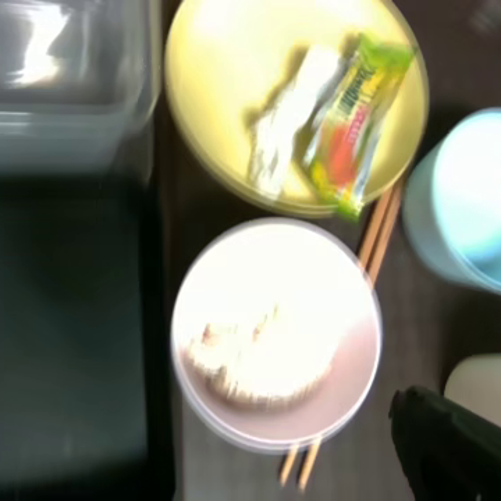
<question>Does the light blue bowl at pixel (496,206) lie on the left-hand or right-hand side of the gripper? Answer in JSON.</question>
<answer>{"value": "right"}</answer>
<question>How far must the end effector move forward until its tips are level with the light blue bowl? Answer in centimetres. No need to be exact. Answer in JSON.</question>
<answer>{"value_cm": 25}</answer>
